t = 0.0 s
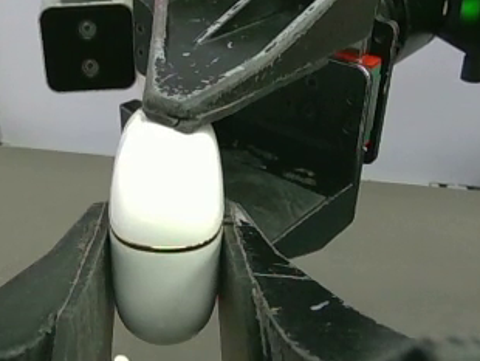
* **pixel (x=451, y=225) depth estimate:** 64.4 cm.
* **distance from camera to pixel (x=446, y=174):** 77.9 cm.
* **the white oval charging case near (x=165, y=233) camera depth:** 11.2 cm.
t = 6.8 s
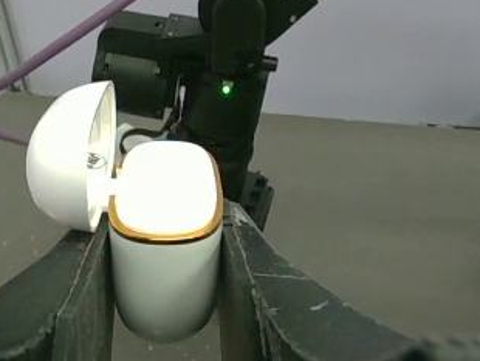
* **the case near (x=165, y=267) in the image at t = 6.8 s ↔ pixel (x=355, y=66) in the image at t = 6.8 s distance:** 73.2 cm.
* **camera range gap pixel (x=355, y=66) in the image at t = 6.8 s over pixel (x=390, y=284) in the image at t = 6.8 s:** 26.0 cm.
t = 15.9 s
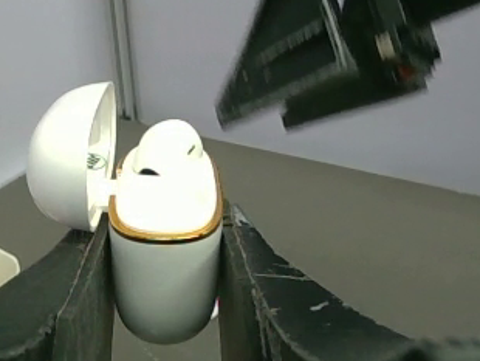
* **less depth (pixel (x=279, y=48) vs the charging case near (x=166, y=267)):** The charging case near (x=166, y=267).
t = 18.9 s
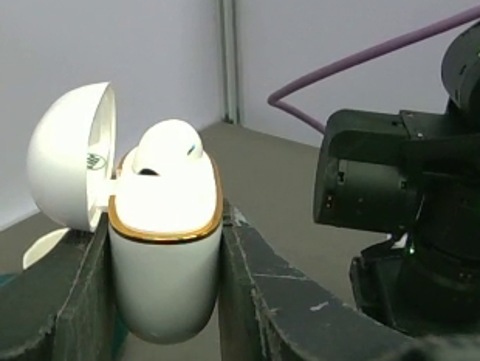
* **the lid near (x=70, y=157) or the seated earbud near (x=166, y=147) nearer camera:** The lid.
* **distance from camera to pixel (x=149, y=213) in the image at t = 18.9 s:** 11.6 cm.
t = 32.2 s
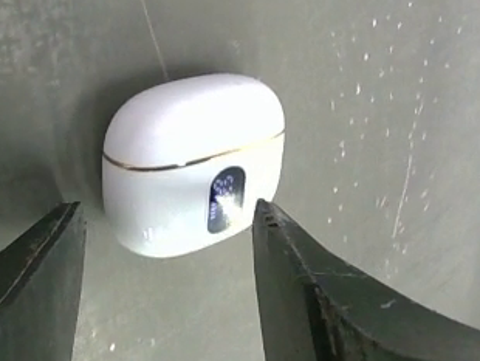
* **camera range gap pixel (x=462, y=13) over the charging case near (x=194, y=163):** 10.9 cm.
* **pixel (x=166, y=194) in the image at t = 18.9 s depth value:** 12.2 cm.
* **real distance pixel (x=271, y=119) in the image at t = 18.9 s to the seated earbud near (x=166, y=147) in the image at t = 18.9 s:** 92.5 cm.
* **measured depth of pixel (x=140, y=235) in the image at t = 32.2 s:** 14.8 cm.
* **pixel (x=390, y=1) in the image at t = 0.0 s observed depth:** 23.5 cm.
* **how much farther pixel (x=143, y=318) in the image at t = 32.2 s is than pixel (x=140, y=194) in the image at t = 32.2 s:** 4.3 cm.
